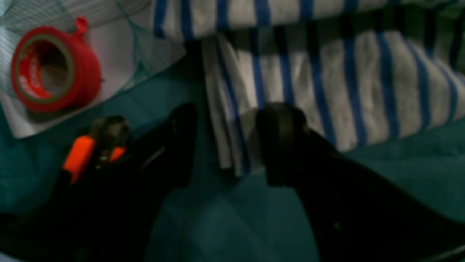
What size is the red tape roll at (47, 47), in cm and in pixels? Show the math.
Real size ≈ 4.6 cm
Edges: (43, 26), (64, 108)
Size in the image = √((64 − 43)² + (108 − 26)²) = 85 px
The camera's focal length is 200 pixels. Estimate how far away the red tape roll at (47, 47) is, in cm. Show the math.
Distance from the camera = focal length × real size ÷ size in the image = 200 × 4.6 ÷ 85 = 10.8 cm
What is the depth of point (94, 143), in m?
0.119
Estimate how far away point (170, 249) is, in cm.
13.8
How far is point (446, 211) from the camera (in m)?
0.129
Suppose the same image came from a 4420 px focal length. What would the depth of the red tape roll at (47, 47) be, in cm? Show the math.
Distance from the camera = focal length × real size ÷ size in the image = 4420 × 4.6 ÷ 85 = 239.2 cm
